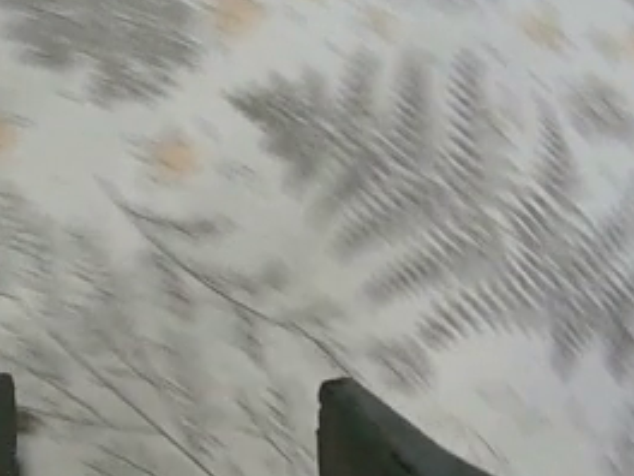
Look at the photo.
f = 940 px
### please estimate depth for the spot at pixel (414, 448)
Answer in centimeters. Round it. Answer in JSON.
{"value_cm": 11}

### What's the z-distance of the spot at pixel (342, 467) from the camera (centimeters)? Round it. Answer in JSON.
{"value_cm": 13}

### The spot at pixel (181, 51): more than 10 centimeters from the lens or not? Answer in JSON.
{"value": true}

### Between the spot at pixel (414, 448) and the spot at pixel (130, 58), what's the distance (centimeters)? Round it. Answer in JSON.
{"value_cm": 23}

